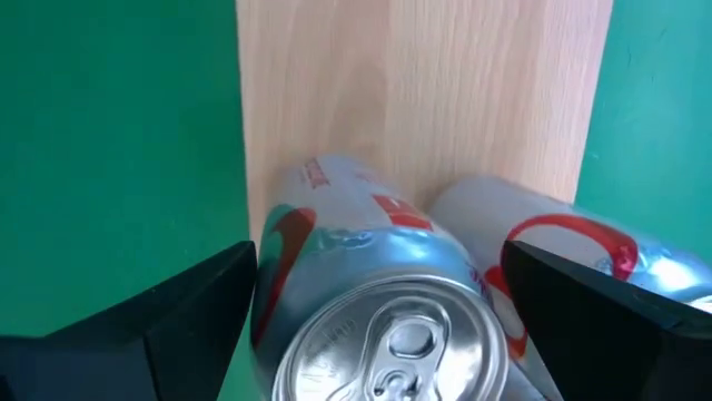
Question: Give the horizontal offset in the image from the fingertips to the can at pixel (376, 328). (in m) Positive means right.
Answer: -0.005

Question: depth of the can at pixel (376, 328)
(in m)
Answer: 0.088

